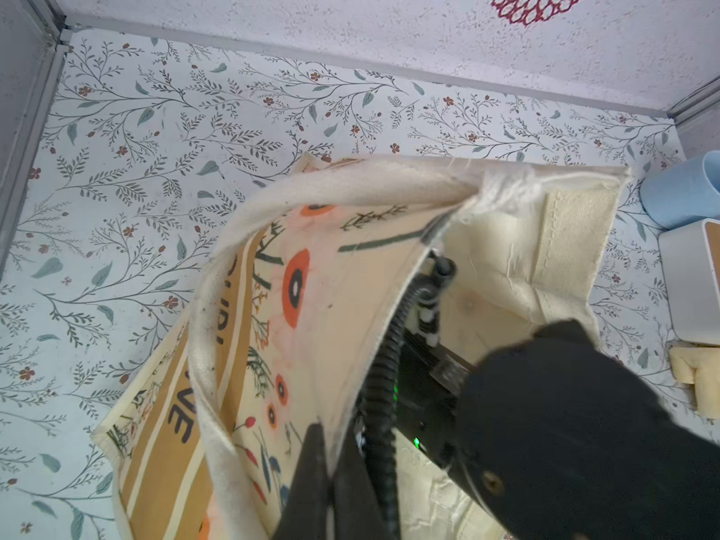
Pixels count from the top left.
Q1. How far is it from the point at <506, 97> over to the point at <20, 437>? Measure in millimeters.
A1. About 814 millimeters.

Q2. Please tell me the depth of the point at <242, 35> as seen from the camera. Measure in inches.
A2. About 18.5 inches.

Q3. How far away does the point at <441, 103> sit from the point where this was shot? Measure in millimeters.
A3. About 523 millimeters.

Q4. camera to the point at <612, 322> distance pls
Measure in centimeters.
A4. About 49.8 centimeters.

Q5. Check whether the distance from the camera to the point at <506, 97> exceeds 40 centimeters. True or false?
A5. True.

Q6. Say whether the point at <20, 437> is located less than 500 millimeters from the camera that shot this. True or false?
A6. True.

